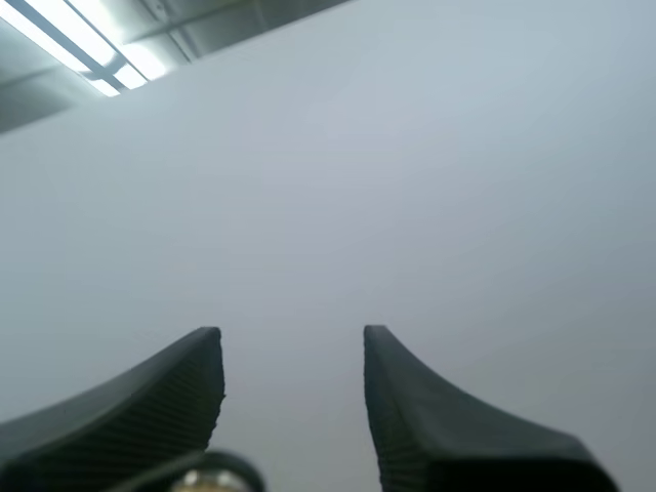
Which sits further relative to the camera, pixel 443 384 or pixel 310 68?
pixel 310 68

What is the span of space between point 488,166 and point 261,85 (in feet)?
0.865

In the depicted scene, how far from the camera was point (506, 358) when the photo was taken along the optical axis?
0.431 meters

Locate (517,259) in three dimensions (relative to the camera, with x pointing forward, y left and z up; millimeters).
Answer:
(432, -198, -16)

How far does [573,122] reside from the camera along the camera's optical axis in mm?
430

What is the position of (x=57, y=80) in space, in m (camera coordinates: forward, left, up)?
(2.371, 1.667, 0.990)

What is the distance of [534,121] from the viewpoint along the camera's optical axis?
0.430 m

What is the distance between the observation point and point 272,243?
438 mm

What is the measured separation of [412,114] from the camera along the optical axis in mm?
432

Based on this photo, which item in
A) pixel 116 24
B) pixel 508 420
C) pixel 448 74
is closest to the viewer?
pixel 508 420

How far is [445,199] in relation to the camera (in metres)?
0.434

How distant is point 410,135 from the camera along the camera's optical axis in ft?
1.419

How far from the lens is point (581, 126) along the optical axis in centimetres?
43.0

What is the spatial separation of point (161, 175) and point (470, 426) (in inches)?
17.73

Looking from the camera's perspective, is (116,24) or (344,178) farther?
(116,24)

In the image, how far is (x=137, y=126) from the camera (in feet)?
1.439

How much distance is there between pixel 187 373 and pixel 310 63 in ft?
1.336

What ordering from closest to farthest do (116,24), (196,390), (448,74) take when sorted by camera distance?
(196,390) < (448,74) < (116,24)

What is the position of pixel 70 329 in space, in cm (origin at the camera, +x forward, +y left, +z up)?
(44.4, 29.8, -9.5)

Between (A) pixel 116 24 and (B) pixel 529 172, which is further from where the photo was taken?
(A) pixel 116 24

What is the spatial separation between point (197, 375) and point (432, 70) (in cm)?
41.6

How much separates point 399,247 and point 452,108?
16.2 cm

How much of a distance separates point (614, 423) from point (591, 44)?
0.412m
